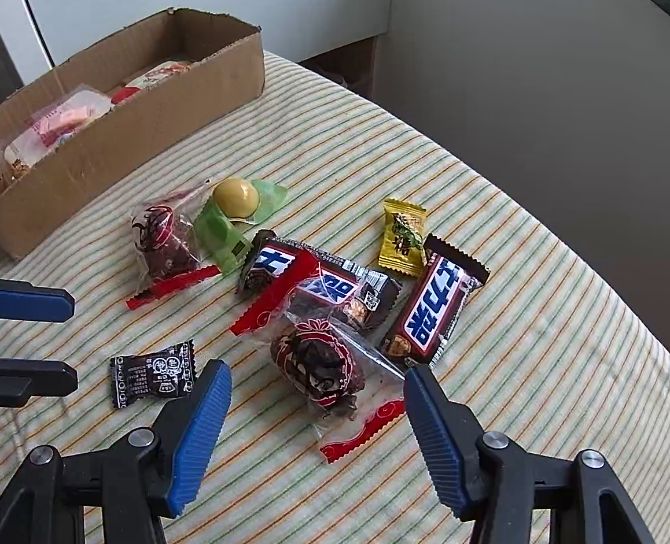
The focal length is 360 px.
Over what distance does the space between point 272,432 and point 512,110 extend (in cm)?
65.8

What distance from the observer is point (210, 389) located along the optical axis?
9.6 centimetres

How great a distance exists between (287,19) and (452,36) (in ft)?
1.019

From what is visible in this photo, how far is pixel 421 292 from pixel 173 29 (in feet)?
1.226

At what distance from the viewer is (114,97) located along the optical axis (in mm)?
230

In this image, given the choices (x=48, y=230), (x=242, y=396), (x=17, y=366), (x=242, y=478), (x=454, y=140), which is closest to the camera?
(x=17, y=366)

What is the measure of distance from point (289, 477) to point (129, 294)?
0.135 m

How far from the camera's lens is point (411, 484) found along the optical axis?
146 millimetres

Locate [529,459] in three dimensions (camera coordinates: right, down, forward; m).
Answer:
(0.047, 0.044, 0.066)

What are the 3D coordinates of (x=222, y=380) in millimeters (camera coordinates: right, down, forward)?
(-36, 35, 107)

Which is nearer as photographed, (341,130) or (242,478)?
(242,478)

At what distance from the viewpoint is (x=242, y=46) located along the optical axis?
22.1 centimetres

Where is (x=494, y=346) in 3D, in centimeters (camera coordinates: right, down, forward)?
(9.0, 4.1, 18.2)

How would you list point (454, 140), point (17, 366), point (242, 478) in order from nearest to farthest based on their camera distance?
point (17, 366) < point (242, 478) < point (454, 140)

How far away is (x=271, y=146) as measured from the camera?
9.65 inches

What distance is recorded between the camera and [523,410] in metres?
0.164

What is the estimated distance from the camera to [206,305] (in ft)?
0.607

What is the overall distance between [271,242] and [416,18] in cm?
64.7

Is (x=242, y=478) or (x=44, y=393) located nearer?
(x=44, y=393)

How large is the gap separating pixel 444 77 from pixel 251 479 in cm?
73.3

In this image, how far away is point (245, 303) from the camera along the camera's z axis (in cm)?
18.6

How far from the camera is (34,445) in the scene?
13.0cm

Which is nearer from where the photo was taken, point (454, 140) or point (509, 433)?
point (509, 433)
